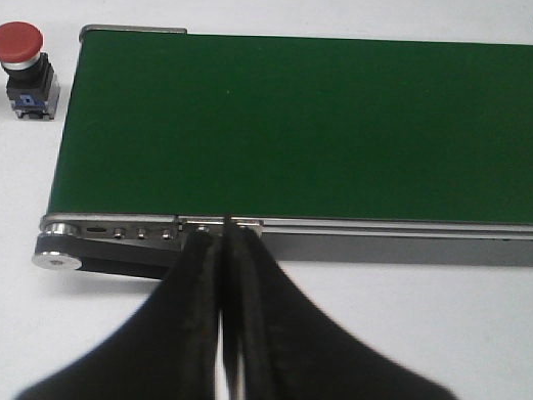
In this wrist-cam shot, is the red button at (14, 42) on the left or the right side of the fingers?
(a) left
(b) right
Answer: (a)
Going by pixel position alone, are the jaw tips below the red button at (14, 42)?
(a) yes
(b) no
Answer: (a)
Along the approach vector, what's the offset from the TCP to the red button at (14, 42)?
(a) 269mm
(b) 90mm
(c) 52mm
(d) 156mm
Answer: (a)
